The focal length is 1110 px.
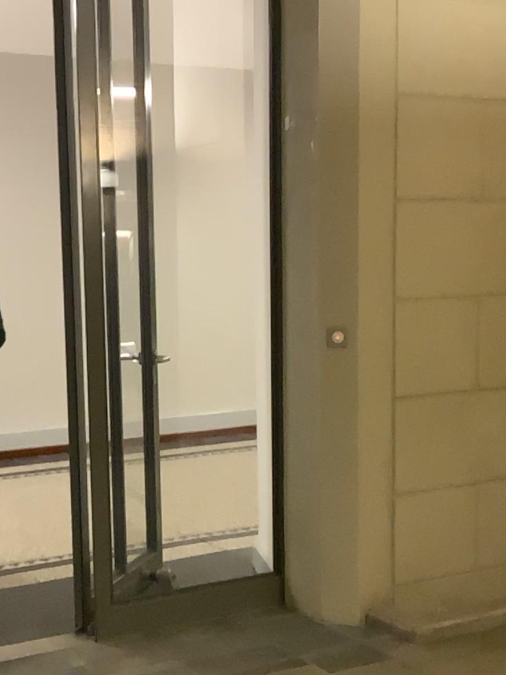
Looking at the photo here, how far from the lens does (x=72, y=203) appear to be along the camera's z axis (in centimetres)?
422

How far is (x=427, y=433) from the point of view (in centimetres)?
463

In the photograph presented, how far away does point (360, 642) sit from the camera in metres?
4.31

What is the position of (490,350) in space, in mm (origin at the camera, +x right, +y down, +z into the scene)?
(1004, 55, 4792)

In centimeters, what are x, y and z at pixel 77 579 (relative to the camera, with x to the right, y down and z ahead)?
(-69, 96, 433)

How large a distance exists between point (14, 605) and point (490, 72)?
297cm

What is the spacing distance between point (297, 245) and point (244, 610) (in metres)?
1.54

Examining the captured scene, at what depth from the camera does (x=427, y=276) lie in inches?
181

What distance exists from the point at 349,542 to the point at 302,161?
5.01 ft

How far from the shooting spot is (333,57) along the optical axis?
4.33 metres

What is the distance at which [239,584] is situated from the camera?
4934 millimetres

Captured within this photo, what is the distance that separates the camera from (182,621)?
4.50m

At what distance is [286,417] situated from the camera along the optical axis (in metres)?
4.68

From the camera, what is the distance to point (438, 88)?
14.9ft

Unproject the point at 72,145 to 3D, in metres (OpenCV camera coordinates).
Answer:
(-0.69, -0.73, 4.24)
